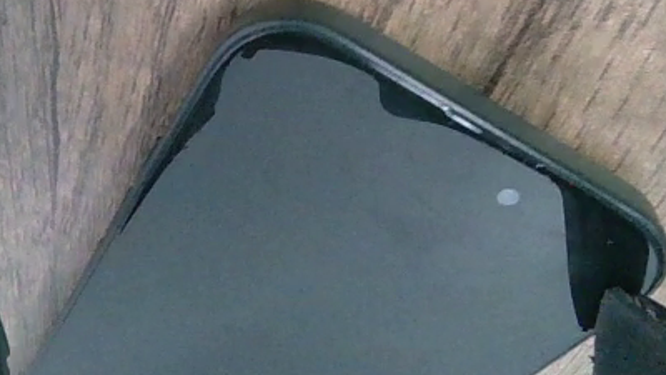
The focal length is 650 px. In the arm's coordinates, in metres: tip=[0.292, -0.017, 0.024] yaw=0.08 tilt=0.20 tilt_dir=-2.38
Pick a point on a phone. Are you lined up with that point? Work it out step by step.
Phone: at (353, 249)
Where the gripper would land: (309, 291)
Error right in the picture: about 0.007 m
Error up in the picture: about 0.010 m
Picture right, in the arm's axes = (cos(yaw), sin(yaw)) = (cos(0.08), sin(0.08)) = (0.997, 0.080)
Picture up, in the arm's axes = (-sin(yaw), cos(yaw)) = (-0.080, 0.997)
Move = error right * picture right + error up * picture up = 0.007 * (0.997, 0.080) + 0.010 * (-0.080, 0.997) = (0.006, 0.011) m
Goal = tip + move = (0.292, -0.017) + (0.006, 0.011) = (0.298, -0.006) m
Length of the move = sqrt(0.006^2 + 0.011^2) = 0.013 m
Lined up (within 0.02 m)? 0.013 < 0.02, so yes
